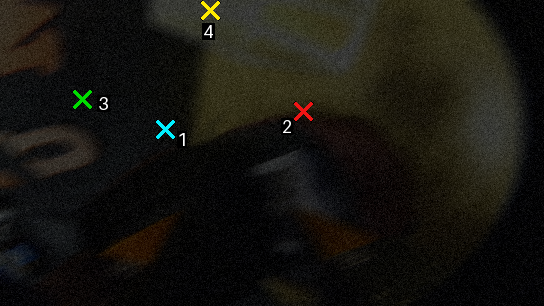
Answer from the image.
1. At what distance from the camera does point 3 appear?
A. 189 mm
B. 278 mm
B
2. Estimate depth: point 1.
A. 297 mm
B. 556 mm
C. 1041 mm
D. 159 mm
B
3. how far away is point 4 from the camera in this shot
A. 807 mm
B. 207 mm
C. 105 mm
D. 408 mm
B
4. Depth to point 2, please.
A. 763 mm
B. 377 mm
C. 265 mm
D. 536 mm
C
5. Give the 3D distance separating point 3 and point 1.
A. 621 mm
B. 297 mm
B
